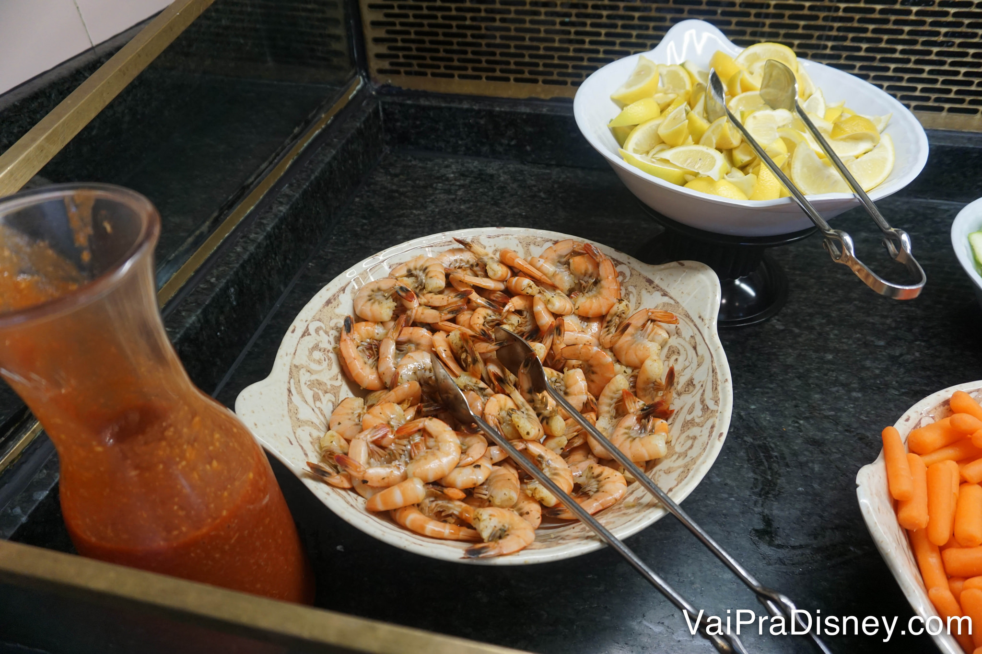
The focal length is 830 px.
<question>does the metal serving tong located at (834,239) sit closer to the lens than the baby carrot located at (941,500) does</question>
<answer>no</answer>
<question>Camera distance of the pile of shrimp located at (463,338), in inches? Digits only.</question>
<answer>27.2</answer>
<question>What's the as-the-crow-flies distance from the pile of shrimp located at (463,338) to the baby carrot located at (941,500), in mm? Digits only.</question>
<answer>370</answer>
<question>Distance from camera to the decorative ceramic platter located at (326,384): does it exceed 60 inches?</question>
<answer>no</answer>
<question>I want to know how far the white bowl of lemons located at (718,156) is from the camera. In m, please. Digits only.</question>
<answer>0.740</answer>
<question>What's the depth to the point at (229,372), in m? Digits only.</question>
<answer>0.777</answer>
